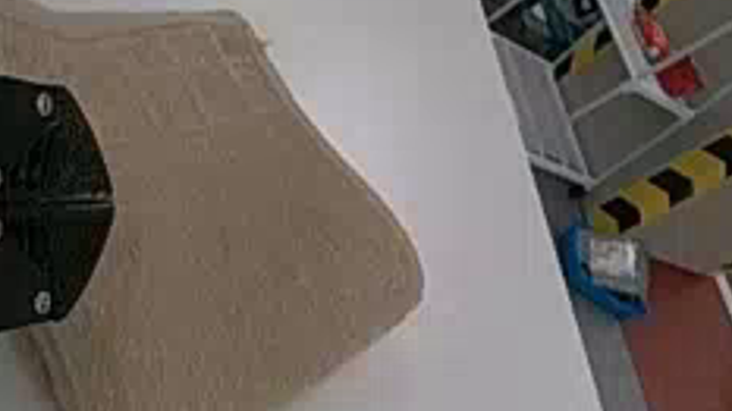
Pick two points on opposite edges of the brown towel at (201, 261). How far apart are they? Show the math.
Real size ≈ 21.1 cm
Opposite edges: (77, 12), (275, 408)
Size in pixels = √((275 − 77)² + (408 − 12)²) = 443 px
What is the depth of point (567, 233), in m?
2.13
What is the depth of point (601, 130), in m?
2.33
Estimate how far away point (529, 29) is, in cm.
272.1
